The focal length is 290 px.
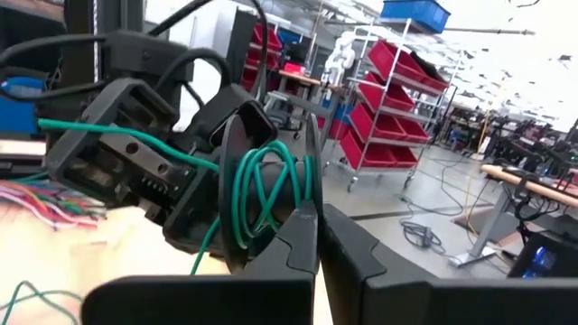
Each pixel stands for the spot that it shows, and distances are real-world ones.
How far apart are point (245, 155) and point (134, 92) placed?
7.2 centimetres

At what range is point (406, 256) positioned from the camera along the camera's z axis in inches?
83.73

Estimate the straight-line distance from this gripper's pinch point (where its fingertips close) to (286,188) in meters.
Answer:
0.02

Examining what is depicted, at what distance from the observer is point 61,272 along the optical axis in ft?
1.04

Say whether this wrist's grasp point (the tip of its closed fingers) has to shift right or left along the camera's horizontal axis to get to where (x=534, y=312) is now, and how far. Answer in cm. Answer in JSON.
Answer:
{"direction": "right", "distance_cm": 2.0}

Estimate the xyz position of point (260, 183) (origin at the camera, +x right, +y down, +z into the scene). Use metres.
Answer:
(-0.012, 0.008, 0.118)

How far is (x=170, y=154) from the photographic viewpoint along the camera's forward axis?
17.0 centimetres

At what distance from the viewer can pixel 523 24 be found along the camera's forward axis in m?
4.25

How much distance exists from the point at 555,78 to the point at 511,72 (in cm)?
58.0

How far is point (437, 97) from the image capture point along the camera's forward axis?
136.36 inches

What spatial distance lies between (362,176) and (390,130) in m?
0.74

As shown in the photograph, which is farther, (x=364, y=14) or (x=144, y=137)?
(x=364, y=14)

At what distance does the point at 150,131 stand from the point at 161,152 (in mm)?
13

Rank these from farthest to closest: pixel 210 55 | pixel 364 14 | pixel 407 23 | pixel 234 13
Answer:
pixel 364 14, pixel 234 13, pixel 407 23, pixel 210 55

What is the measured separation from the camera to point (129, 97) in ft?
0.48

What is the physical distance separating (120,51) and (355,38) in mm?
3487

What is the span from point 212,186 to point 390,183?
382.6 centimetres

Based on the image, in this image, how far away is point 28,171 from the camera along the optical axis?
44.0cm

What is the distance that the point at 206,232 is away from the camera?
16.4cm

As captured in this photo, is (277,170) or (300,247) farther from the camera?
(277,170)

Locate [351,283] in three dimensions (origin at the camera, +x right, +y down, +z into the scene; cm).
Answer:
(1.4, 2.7, 6.6)

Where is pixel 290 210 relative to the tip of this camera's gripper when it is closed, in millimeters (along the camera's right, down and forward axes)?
(-11, 1, 13)

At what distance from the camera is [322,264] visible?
92mm

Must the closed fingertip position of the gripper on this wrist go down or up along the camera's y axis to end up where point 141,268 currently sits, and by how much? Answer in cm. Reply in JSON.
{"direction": "down", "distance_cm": 10.9}

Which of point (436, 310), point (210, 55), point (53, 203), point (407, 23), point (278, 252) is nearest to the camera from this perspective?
point (436, 310)

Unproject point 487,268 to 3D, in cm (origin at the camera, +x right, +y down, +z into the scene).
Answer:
(154.2, 82.0, 226.4)

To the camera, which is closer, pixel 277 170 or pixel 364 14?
pixel 277 170
